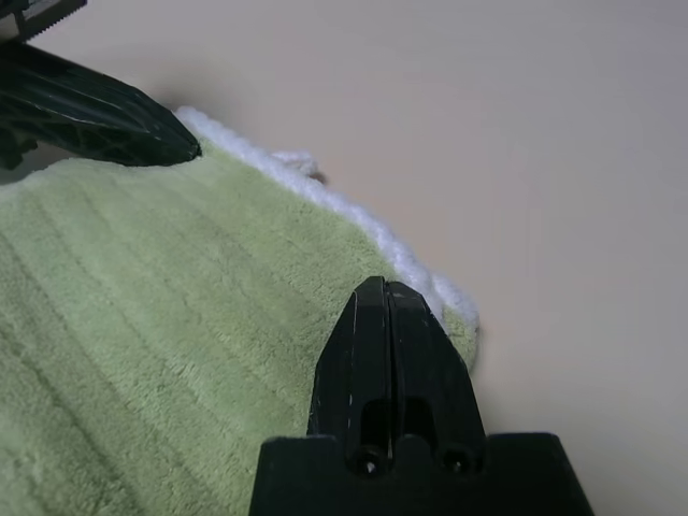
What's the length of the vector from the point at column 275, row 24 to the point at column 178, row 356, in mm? 263
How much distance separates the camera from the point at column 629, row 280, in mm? 155
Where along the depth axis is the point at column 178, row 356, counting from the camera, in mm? 117
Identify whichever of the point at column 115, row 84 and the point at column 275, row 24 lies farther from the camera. point at column 275, row 24
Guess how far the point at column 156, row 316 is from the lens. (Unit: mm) 125
